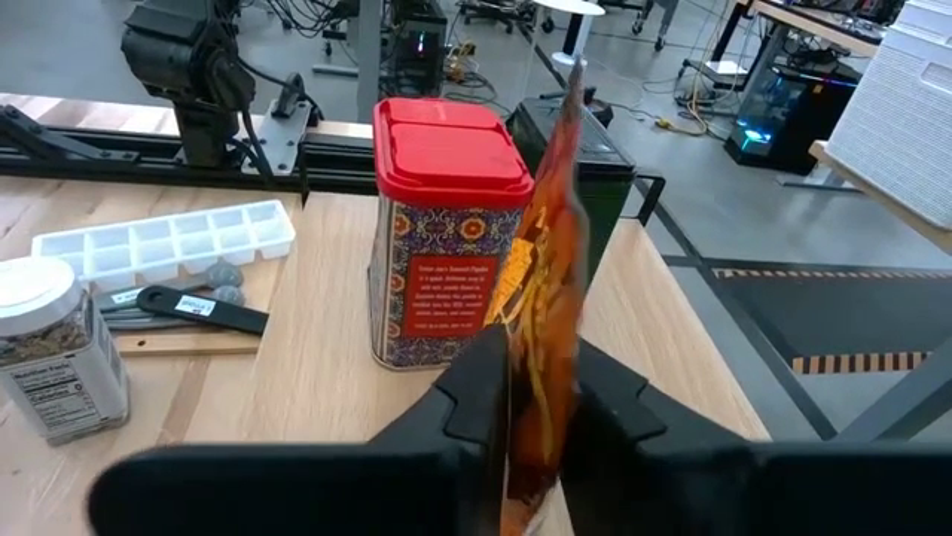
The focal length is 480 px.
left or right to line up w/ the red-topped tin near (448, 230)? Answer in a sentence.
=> Measured against the claw, the red-topped tin near (448, 230) lies left.
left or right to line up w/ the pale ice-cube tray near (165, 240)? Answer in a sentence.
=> Measured against the claw, the pale ice-cube tray near (165, 240) lies left.
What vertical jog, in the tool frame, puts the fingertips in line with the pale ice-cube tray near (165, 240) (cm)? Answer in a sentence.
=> The TCP, moving up or down in the gripper's own frame to center on the pale ice-cube tray near (165, 240), needs to go 6.5cm down.
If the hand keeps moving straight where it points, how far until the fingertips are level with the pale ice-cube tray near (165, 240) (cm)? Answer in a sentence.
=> Along where the gripper points, the separation between its tips and the pale ice-cube tray near (165, 240) is 28.3cm.
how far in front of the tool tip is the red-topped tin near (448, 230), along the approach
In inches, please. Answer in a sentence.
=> The fingertips would come level with the red-topped tin near (448, 230) after a forward move of 1.7in.
